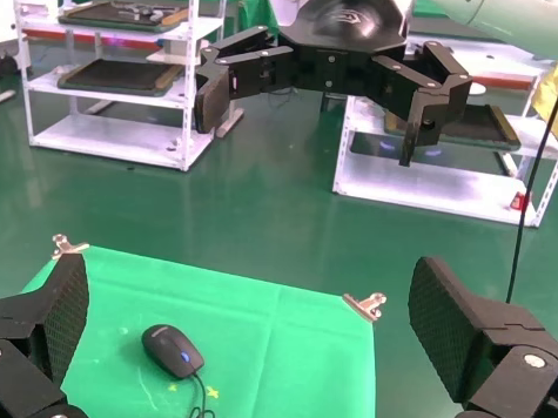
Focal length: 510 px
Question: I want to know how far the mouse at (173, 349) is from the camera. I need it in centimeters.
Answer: 72.1 cm

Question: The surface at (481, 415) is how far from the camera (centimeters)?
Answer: 9.1 cm

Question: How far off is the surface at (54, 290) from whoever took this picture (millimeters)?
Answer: 127 mm

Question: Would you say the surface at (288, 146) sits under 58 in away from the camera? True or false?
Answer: false

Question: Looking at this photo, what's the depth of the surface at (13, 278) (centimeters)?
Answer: 196.7 cm

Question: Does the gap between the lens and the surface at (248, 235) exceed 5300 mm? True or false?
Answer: false

